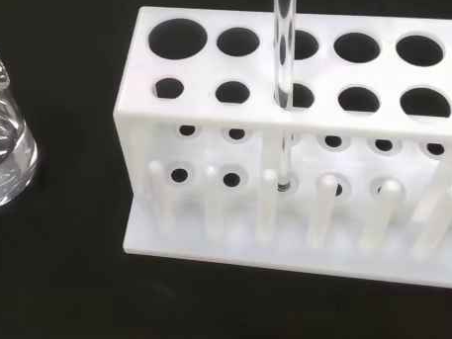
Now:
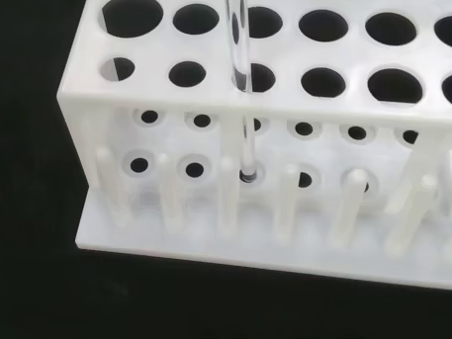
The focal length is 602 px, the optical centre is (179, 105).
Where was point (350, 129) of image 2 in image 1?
[377, 142]
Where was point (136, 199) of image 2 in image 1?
[179, 206]
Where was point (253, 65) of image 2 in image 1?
[294, 85]
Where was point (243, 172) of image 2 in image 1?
[279, 182]
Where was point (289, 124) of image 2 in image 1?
[319, 136]
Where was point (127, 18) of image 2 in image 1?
[170, 40]
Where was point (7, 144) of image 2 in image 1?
[55, 156]
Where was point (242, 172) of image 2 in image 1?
[278, 182]
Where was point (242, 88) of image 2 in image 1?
[284, 106]
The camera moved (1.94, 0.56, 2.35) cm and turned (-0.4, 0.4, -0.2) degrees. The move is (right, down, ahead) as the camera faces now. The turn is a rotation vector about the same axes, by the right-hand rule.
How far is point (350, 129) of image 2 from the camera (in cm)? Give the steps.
Same point in image 1: (377, 142)
Lens distortion: small
Without the rotation = (377, 142) rotated by (0.4, -0.4, 0.2) degrees = (372, 138)
Disparity in x = 372 − 350 = 22 px
Pixels from centre = 372 − 179 = 193 px
Depth = (focal length × move right − pixels from centre × move ahead) / disparity = (602 × 1.94 − 193 × 2.35) / 22 = (1167.88 − 453.55) / 22 = 714.33 / 22 = 32.5 cm
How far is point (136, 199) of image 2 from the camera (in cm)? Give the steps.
Same point in image 1: (179, 206)
Lens distortion: small
Without the rotation = (179, 206) rotated by (0.4, -0.4, 0.2) degrees = (174, 202)
Disparity in x = 174 − 136 = 38 px
Pixels from centre = 174 − 179 = -5 px
Depth = (focal length × move right − pixels from centre × move ahead) / disparity = (602 × 1.94 − (-5) × 2.35) / 38 = (1167.88 − (-11.75)) / 38 = 1179.63 / 38 = 31.0 cm
